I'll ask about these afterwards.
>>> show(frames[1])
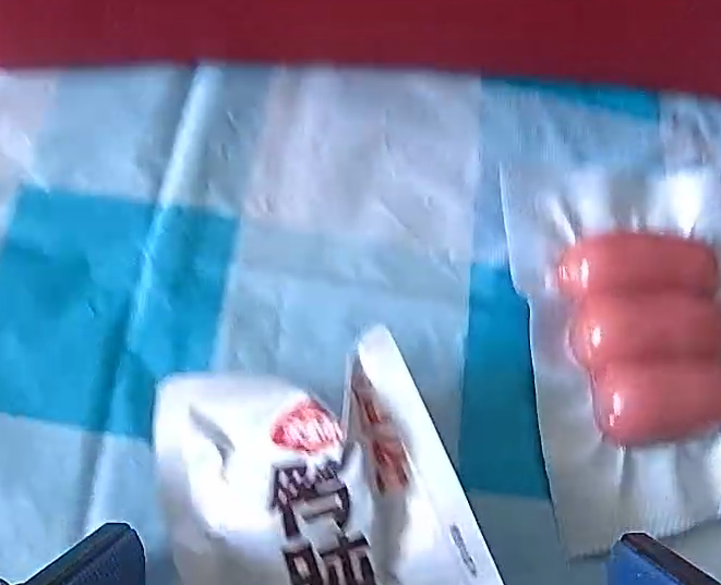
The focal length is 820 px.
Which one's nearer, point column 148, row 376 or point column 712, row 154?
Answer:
Point column 148, row 376
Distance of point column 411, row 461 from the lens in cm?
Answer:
14.8cm
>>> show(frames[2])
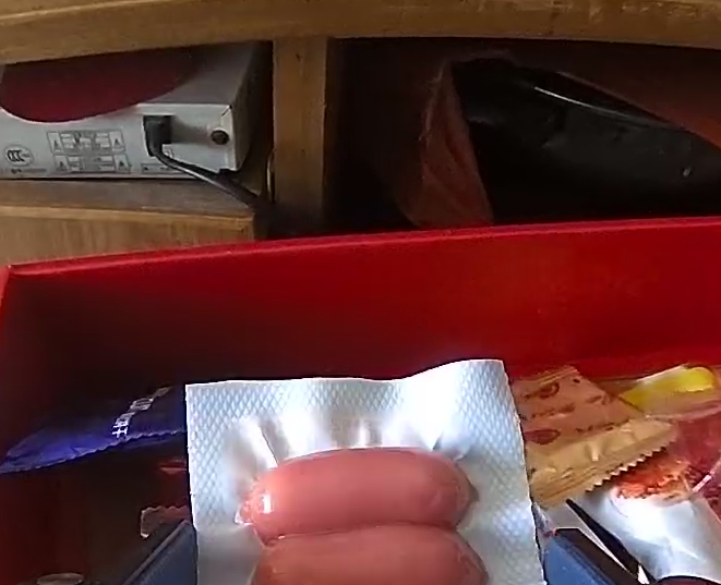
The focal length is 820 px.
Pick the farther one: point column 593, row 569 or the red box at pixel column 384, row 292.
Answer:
The red box at pixel column 384, row 292
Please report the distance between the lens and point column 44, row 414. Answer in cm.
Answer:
23.9cm
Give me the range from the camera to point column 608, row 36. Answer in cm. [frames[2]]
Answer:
25.2cm
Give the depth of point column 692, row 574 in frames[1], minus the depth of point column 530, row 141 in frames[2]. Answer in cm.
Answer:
-27.2cm
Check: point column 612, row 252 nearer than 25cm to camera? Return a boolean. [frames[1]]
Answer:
True
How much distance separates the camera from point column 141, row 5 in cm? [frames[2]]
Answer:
23.8cm
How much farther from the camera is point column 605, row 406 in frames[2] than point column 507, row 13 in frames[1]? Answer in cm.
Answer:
5.4cm
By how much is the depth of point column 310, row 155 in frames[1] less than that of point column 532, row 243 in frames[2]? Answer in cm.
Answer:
5.9cm
